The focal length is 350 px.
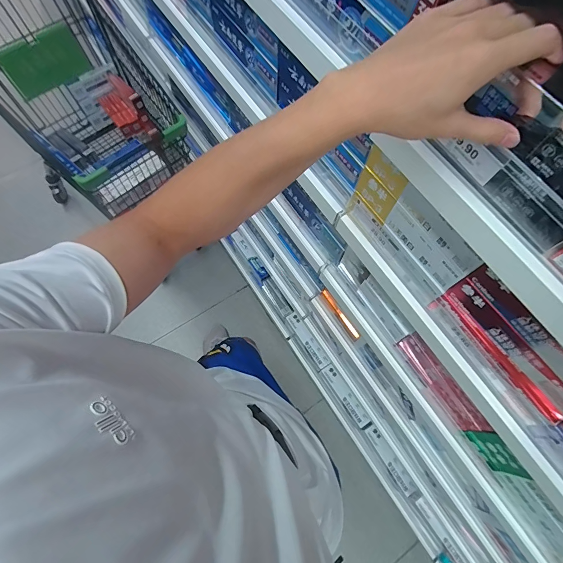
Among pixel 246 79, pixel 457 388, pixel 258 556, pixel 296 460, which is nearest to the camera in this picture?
pixel 258 556

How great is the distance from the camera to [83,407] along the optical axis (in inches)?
8.50

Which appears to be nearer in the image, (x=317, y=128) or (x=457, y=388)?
(x=317, y=128)

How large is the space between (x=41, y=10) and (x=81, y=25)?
0.12 m

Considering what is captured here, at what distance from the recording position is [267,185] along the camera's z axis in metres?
0.33

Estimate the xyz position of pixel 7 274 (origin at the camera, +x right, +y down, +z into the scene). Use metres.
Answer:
(-0.190, -0.005, 0.241)

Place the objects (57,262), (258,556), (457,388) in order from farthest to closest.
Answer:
(457,388)
(57,262)
(258,556)

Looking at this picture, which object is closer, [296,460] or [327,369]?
[296,460]

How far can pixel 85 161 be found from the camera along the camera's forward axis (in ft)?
4.11

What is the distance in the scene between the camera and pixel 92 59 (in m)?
1.30

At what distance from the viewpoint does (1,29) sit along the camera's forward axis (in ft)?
3.59

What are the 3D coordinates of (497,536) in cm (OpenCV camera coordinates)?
(47.8, 56.4, 76.7)

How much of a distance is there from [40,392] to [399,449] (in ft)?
3.63

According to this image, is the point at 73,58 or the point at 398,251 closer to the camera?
the point at 398,251

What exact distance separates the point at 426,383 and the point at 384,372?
0.18 meters

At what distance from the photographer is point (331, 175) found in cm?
57.0

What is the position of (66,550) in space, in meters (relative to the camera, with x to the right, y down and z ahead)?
(-0.099, 0.124, 0.160)

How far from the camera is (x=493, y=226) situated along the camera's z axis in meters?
0.35

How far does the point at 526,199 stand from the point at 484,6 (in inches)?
6.02

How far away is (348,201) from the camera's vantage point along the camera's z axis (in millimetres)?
563

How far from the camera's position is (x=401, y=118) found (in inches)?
10.44

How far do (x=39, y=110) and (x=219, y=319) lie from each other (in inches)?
39.83

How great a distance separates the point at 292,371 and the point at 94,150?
114.2 centimetres
